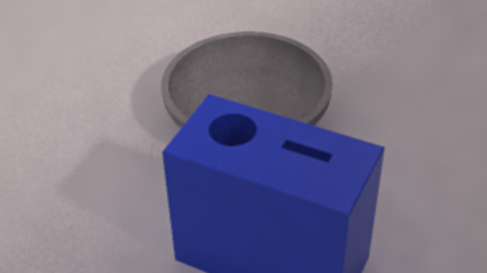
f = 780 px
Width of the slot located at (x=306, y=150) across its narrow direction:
0.006 m
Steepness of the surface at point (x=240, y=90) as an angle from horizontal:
0°
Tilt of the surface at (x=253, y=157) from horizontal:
0°
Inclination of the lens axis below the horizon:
43°
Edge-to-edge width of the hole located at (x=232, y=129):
0.022 m
